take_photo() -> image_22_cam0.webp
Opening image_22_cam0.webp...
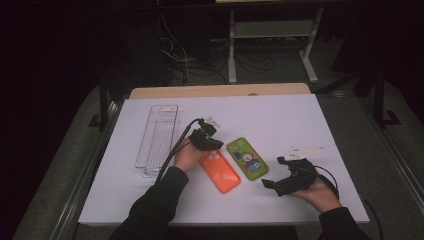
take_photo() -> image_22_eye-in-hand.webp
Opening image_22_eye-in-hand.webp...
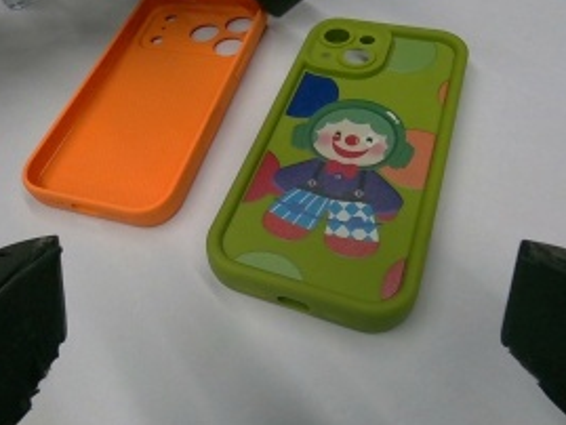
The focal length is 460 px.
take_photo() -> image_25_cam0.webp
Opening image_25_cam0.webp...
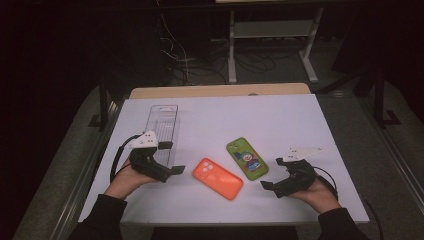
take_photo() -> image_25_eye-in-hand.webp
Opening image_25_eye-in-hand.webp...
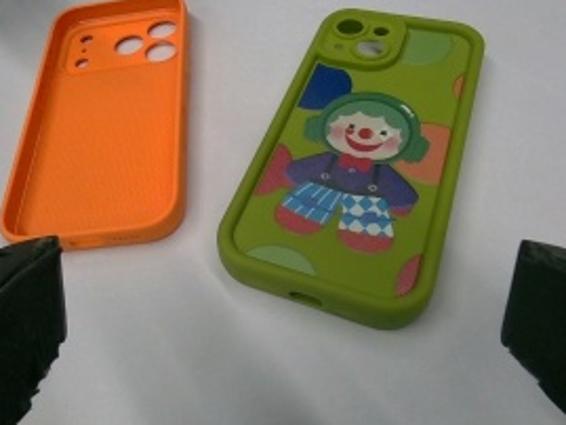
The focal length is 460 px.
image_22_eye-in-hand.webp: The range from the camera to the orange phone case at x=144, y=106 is 22 centimeters.
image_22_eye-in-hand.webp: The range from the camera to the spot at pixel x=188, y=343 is 16 centimeters.
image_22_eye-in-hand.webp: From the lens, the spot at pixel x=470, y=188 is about 19 centimeters away.
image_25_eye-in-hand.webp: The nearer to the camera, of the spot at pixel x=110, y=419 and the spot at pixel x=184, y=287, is the spot at pixel x=110, y=419.
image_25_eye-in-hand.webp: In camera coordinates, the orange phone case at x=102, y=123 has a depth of 21 centimeters.
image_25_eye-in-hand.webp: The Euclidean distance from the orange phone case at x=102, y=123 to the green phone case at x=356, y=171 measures 12 centimeters.
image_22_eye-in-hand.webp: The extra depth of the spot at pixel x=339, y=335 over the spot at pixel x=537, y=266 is 7 centimeters.
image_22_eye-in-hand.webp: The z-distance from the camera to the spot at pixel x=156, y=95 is 23 centimeters.
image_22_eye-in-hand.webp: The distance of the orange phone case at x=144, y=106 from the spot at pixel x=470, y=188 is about 15 centimeters.
